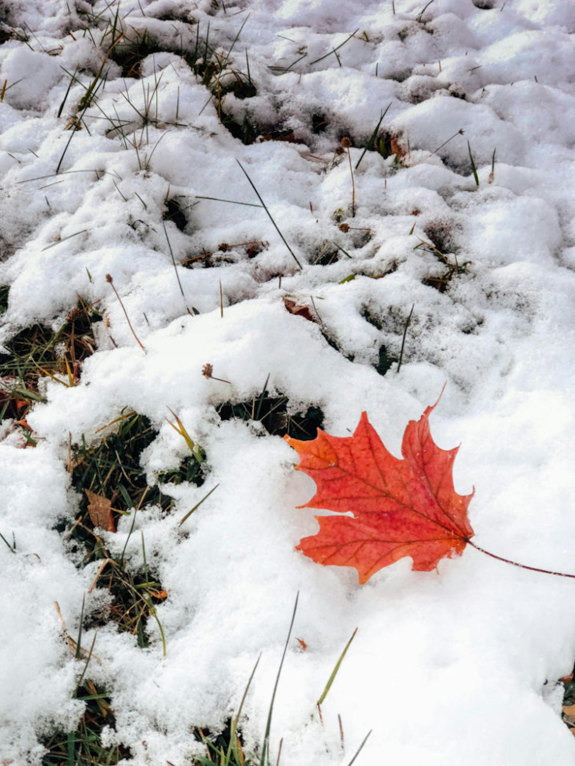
Operator: Camera-wise, the green grass blade at (336, 669) or the thin twig at (268, 213), which is closer?
Robot: Of the green grass blade at (336, 669) and the thin twig at (268, 213), the shallower in depth is the green grass blade.
Operator: From this vantage point, how far off is the red maple leaf at (383, 499)?
Robot: Relative to the camera, the red maple leaf at (383, 499) sits at a depth of 36.1 centimeters.
Operator: Depth comparison between pixel (523, 376) and pixel (81, 592): which is farther?
Robot: Comparing pixel (81, 592) and pixel (523, 376), the more distant object is pixel (523, 376).
Operator: Depth estimate for pixel (492, 395), please.
Robot: The camera is separated from pixel (492, 395) by 43.7 centimeters.
